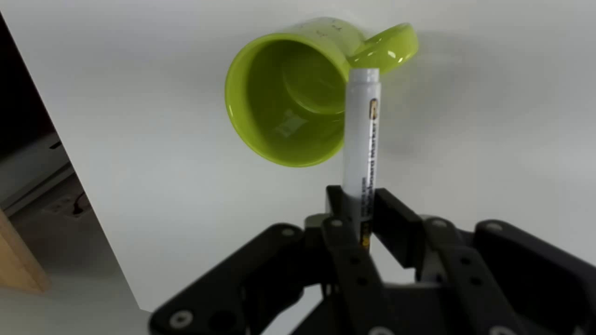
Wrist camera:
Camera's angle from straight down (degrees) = 36
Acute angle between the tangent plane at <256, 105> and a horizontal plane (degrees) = 89
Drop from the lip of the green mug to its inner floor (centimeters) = 9
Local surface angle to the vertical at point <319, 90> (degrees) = 87
